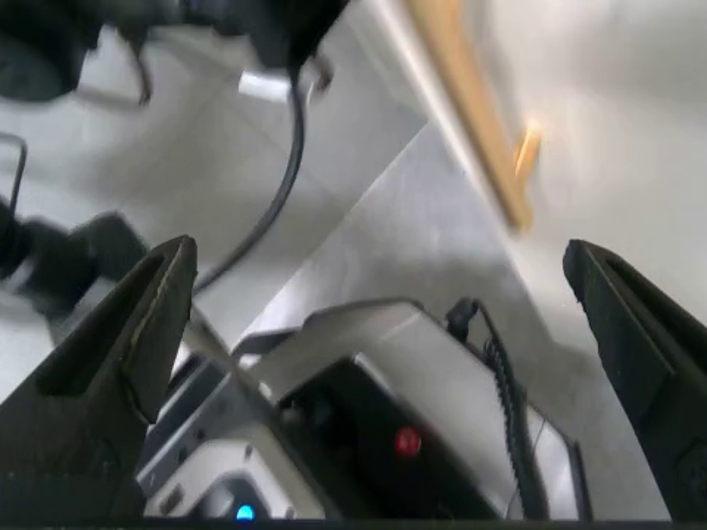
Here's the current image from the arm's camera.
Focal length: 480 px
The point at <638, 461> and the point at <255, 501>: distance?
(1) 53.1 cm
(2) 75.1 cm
(1)
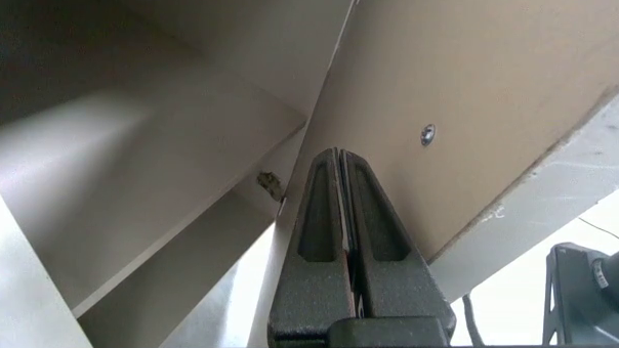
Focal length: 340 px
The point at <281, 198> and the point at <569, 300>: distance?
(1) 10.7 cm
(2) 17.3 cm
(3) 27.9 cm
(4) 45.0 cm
(4)
